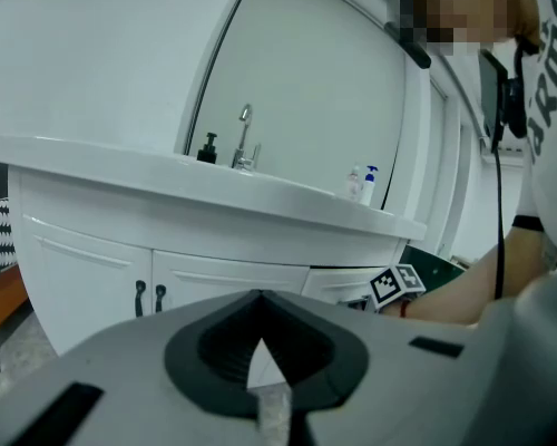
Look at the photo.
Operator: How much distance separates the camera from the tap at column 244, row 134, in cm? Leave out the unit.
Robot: 57.3
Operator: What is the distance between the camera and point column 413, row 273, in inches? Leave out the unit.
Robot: 11.5
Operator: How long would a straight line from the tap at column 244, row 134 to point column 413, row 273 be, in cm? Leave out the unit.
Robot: 65.8
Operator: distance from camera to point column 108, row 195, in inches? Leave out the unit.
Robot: 6.7
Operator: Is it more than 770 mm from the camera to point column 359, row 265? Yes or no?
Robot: no
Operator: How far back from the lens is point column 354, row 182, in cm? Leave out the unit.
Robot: 61.9
